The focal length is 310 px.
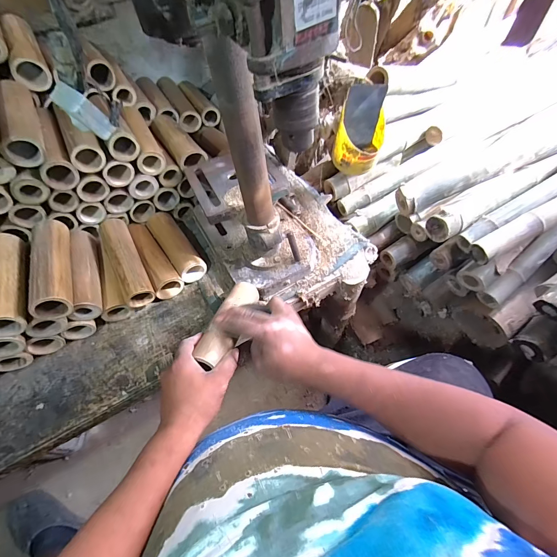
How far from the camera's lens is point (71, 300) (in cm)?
49.5

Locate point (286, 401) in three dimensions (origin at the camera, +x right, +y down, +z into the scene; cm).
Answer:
(2.6, 39.9, 101.3)

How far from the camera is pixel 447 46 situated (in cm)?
153.4

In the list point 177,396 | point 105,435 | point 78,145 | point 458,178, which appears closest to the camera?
point 177,396

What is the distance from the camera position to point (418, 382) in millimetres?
383

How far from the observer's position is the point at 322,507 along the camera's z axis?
0.899 feet

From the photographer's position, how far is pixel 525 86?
1.20 m

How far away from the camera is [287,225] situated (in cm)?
62.7

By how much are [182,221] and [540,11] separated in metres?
0.70

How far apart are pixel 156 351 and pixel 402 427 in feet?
1.36

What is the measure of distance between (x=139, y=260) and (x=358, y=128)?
479mm

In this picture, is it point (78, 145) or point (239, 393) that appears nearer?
point (78, 145)

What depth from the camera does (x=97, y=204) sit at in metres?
0.60

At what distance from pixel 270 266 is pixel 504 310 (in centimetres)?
51.3

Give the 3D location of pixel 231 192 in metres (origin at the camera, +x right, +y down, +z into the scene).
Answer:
(-0.085, -0.155, 0.566)

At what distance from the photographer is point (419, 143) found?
0.82 metres

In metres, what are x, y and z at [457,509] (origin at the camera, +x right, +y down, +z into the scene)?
(0.142, 0.183, 0.248)

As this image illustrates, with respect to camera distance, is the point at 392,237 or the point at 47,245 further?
the point at 392,237

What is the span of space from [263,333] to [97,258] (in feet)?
1.29

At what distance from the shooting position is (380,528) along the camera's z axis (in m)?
0.24

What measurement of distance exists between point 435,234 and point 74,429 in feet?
2.48

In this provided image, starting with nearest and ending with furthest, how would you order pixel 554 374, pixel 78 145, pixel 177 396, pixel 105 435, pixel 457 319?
1. pixel 177 396
2. pixel 78 145
3. pixel 554 374
4. pixel 457 319
5. pixel 105 435

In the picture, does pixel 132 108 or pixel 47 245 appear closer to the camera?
pixel 47 245
